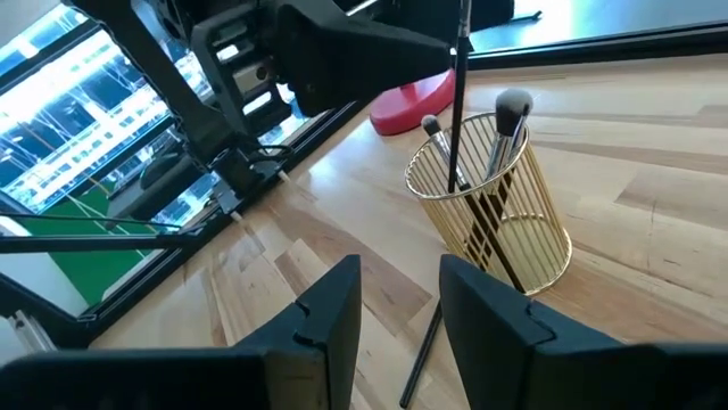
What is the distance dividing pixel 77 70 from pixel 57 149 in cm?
59.2

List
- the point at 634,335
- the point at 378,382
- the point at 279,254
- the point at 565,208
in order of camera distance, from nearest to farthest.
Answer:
1. the point at 634,335
2. the point at 378,382
3. the point at 565,208
4. the point at 279,254

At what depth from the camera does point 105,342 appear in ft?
1.81

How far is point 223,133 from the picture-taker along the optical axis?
0.59 meters

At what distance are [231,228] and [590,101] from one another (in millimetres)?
540

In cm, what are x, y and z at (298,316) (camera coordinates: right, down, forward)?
(-1.3, 2.0, 6.7)

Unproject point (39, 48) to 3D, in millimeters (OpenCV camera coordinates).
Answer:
(-2244, -1060, 2462)

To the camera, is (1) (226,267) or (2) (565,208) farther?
(1) (226,267)

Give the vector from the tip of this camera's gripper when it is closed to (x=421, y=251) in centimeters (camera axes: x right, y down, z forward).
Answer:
(3.5, 2.2, 22.5)

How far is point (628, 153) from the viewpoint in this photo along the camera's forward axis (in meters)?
0.29

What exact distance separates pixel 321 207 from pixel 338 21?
35.2cm

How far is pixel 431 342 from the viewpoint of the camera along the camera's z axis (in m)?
0.26

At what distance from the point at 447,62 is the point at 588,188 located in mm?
191

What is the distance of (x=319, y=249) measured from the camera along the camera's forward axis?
42.7 cm

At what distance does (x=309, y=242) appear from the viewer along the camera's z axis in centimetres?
45.0

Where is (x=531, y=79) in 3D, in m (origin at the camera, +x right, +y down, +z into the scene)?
(0.198, -0.156, 0.452)

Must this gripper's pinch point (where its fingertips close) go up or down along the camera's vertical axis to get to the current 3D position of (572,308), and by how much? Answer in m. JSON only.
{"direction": "down", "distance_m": 0.044}

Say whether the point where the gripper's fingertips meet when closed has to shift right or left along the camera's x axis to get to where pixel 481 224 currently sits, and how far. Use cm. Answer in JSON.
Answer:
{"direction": "right", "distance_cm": 5.5}

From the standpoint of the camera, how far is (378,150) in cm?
53.4

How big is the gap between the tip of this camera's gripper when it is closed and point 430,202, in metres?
0.11

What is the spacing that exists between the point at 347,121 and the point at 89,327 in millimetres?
551

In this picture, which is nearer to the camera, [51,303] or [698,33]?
[698,33]

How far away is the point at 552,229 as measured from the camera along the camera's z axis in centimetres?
24.5

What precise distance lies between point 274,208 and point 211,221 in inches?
5.33

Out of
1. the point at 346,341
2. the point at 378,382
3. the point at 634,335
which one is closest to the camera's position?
the point at 346,341

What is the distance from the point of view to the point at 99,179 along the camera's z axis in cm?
277.3

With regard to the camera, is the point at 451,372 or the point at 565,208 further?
the point at 565,208
